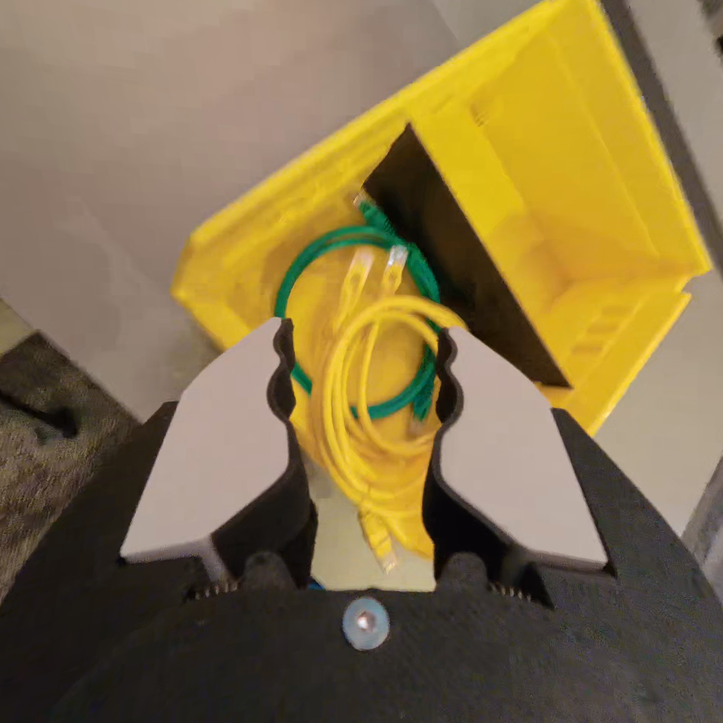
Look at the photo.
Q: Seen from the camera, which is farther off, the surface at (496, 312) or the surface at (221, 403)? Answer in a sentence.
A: I'd go with the surface at (496, 312).
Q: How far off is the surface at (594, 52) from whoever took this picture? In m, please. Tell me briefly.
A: Approximately 0.243 m.
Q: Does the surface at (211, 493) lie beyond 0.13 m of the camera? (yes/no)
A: no
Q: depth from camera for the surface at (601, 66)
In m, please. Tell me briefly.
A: 0.245 m, roughly.
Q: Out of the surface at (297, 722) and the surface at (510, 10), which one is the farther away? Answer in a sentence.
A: The more distant is the surface at (510, 10).
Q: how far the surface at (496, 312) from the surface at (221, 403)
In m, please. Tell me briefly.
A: Roughly 0.220 m in a straight line.
